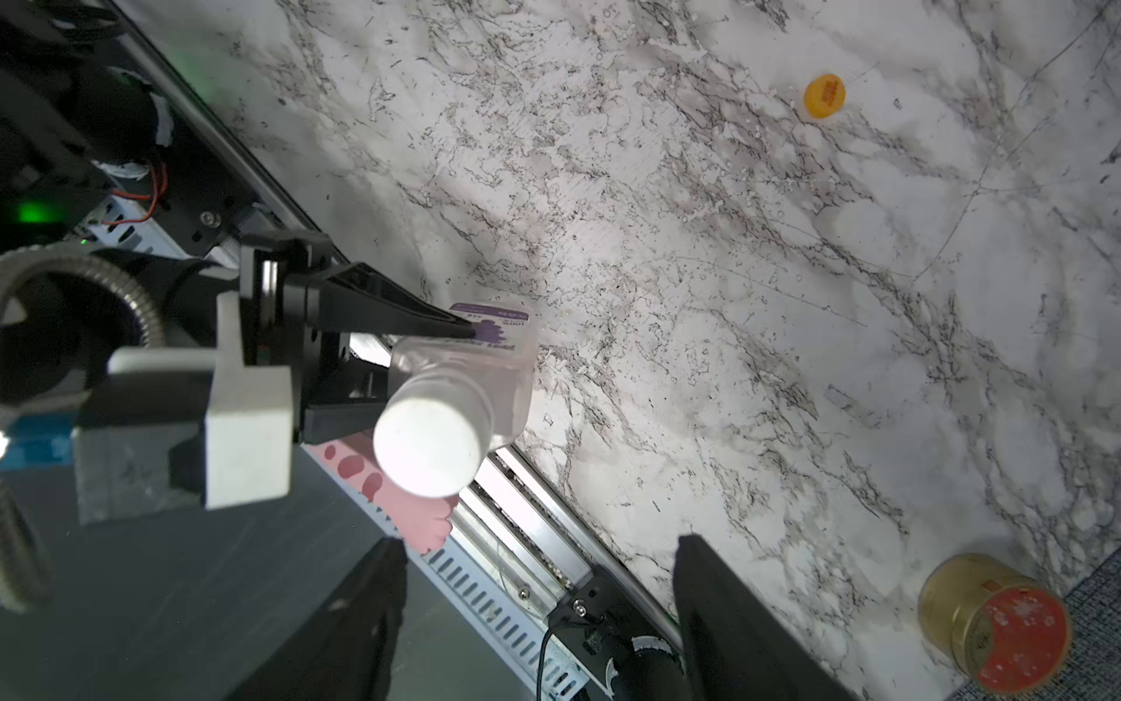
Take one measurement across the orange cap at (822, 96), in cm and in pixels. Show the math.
Actual span: about 3.6 cm
Edges: (804, 106), (844, 86)
Apparent span = sqrt((844 - 804)^2 + (106 - 86)^2) = 45 px
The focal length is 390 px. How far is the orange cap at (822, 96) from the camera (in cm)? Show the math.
Distance = focal length * actual span / apparent span = 390 * 3.6 / 45 = 31.2 cm
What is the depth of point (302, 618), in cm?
35.3
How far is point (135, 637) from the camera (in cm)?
35.1
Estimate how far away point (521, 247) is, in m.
0.329
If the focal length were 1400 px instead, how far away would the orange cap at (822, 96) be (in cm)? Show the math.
Distance = focal length * actual span / apparent span = 1400 * 3.6 / 45 = 112.0 cm
